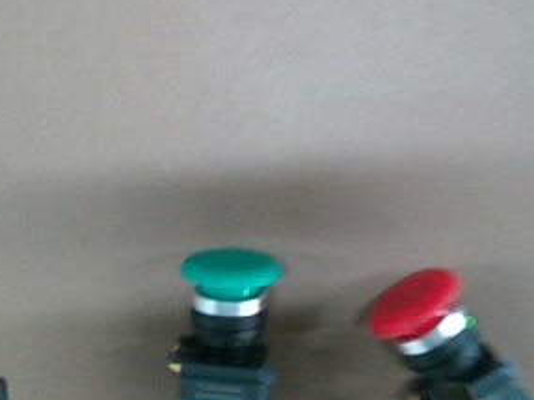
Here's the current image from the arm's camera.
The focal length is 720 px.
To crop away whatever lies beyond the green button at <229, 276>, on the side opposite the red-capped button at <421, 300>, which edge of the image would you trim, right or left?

left

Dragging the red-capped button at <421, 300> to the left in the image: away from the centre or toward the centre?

toward the centre

